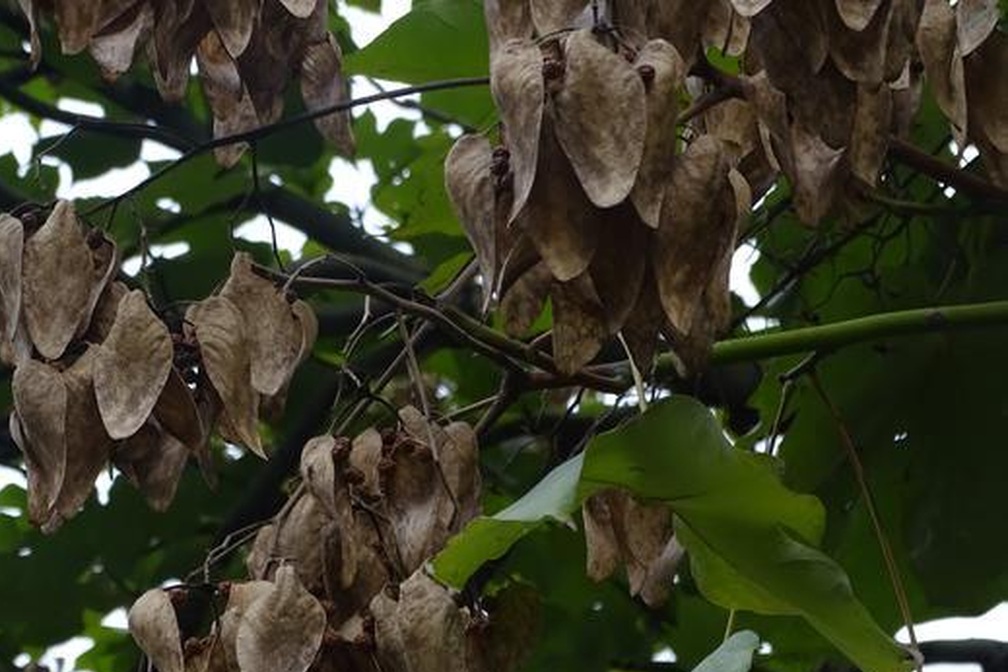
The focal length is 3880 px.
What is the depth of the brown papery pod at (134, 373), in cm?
155.2
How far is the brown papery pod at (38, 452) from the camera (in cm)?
155.7
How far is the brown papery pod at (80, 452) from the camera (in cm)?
156.2
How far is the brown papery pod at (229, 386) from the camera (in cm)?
158.1
